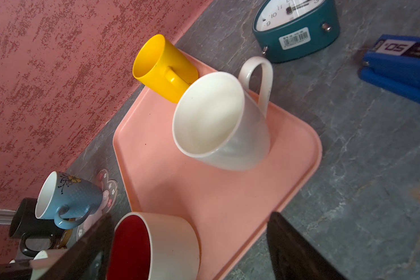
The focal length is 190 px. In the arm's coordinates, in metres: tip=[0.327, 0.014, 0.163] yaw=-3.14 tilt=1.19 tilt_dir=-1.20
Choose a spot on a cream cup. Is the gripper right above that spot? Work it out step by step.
Cream cup: pixel (216, 121)
Going straight down, the gripper lands at: (288, 235)
Error right in the picture ≈ -0.036 m
Error up in the picture ≈ 0.114 m
Picture right, in the arm's axes = (cos(yaw), sin(yaw)) = (cos(-3.14), sin(-3.14)) = (-1.000, -0.002)
Picture up, in the arm's axes = (-sin(yaw), cos(yaw)) = (0.002, -1.000)
Move = error right × picture right + error up × picture up = -0.036 × (-1.000, -0.002) + 0.114 × (0.002, -1.000) = (0.036, -0.114) m
Target = tip + move = (0.327, 0.014) + (0.036, -0.114) = (0.363, -0.100) m
Distance to move = √(0.036² + (-0.114)²) = 0.120 m
Lined up (within 0.02 m)? 0.120 ≥ 0.02, so no
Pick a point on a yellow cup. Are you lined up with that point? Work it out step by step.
Yellow cup: pixel (163, 68)
Going straight down, the gripper lands at: (288, 235)
Error right in the picture ≈ -0.097 m
Error up in the picture ≈ 0.212 m
Picture right, in the arm's axes = (cos(yaw), sin(yaw)) = (cos(-3.14), sin(-3.14)) = (-1.000, -0.002)
Picture up, in the arm's axes = (-sin(yaw), cos(yaw)) = (0.002, -1.000)
Move = error right × picture right + error up × picture up = -0.097 × (-1.000, -0.002) + 0.212 × (0.002, -1.000) = (0.097, -0.212) m
Target = tip + move = (0.327, 0.014) + (0.097, -0.212) = (0.424, -0.198) m
Distance to move = √(0.097² + (-0.212)²) = 0.233 m
Lined up (within 0.02 m)? 0.233 ≥ 0.02, so no
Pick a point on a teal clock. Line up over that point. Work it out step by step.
Teal clock: pixel (296, 15)
Going straight down, the gripper lands at: (288, 235)
Error right in the picture ≈ 0.082 m
Error up in the picture ≈ 0.198 m
Picture right, in the arm's axes = (cos(yaw), sin(yaw)) = (cos(-3.14), sin(-3.14)) = (-1.000, -0.002)
Picture up, in the arm's axes = (-sin(yaw), cos(yaw)) = (0.002, -1.000)
Move = error right × picture right + error up × picture up = 0.082 × (-1.000, -0.002) + 0.198 × (0.002, -1.000) = (-0.082, -0.198) m
Target = tip + move = (0.327, 0.014) + (-0.082, -0.198) = (0.245, -0.184) m
Distance to move = √((-0.082)² + (-0.198)²) = 0.214 m
Lined up before the move (within 0.02 m)? 0.214 ≥ 0.02, so no
